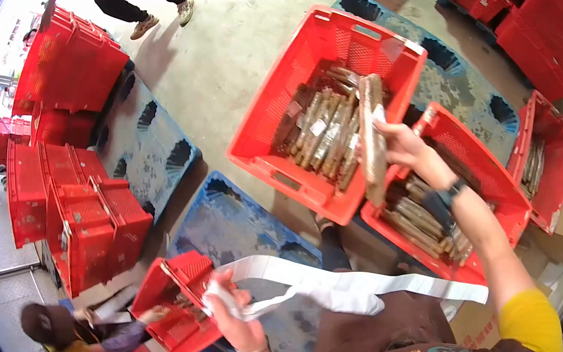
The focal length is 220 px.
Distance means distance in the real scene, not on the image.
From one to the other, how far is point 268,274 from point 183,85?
132.1cm

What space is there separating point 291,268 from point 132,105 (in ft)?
4.781

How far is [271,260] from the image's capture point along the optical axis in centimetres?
43.7

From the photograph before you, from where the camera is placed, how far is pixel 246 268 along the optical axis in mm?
413

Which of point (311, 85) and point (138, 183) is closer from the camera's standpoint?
point (311, 85)

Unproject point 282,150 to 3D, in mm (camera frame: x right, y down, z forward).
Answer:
(6, -111, 956)

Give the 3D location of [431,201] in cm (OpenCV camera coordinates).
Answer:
(26.0, 4.6, 32.2)

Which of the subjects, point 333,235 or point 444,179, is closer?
point 444,179

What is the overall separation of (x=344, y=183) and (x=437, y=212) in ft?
1.844

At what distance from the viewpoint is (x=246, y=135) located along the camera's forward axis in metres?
0.704

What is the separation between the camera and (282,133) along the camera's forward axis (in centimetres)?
87.1

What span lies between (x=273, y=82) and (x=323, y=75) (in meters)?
0.325

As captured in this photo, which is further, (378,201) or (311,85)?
(311,85)

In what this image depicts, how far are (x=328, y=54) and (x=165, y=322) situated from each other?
5.841 feet

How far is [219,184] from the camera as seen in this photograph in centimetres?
111.5

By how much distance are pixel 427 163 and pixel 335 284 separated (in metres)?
0.329

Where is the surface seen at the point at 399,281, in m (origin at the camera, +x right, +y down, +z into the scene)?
(0.319, 0.292, 0.496)

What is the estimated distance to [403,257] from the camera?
92.0 cm

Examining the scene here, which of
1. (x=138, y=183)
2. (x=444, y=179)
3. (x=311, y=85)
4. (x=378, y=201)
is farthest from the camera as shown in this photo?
(x=138, y=183)

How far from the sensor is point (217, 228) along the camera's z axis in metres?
1.078

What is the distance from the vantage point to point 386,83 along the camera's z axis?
79.3 centimetres

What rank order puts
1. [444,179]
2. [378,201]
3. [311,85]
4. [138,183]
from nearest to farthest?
[444,179]
[378,201]
[311,85]
[138,183]

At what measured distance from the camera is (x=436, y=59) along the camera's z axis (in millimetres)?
773
